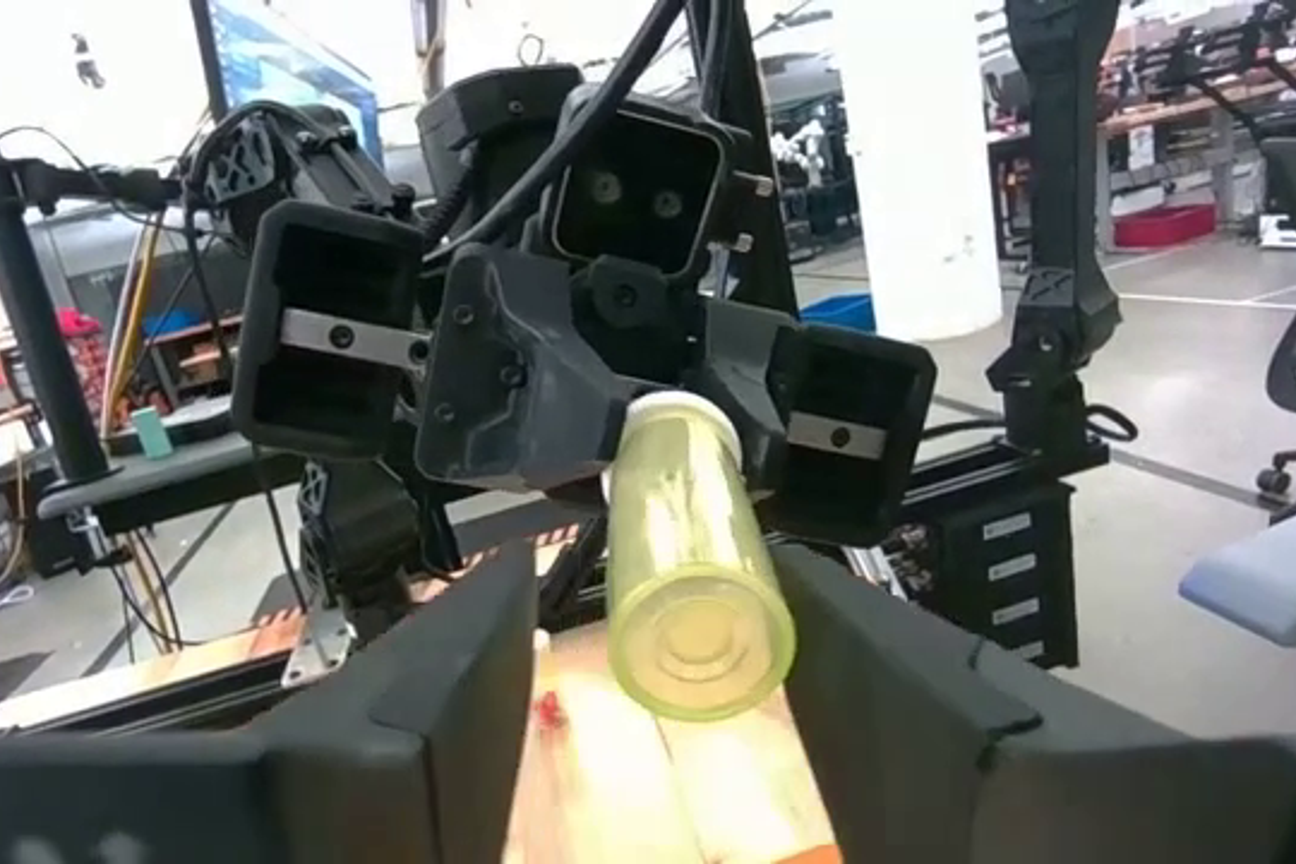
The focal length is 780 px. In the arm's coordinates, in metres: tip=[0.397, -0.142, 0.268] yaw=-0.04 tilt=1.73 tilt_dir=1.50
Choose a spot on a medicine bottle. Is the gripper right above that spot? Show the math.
Medicine bottle: pixel (697, 577)
Where the gripper would land: (657, 574)
Error right in the image ≈ 0.005 m
Error up in the image ≈ -0.020 m
Image right, in the arm's axes = (cos(yaw), sin(yaw)) = (cos(-0.04), sin(-0.04)) = (0.999, -0.040)
Image up, in the arm's axes = (-sin(yaw), cos(yaw)) = (0.040, 0.999)
Move = error right * image right + error up * image up = 0.005 * (0.999, -0.040) + (-0.020) * (0.040, 0.999) = (0.004, -0.020) m
Target = tip + move = (0.397, -0.142) + (0.004, -0.020) = (0.401, -0.162) m
Distance to move = sqrt(0.004^2 + (-0.020)^2) = 0.02040 m
Lined up (within 0.02 m)? 0.02040 >= 0.02, so no
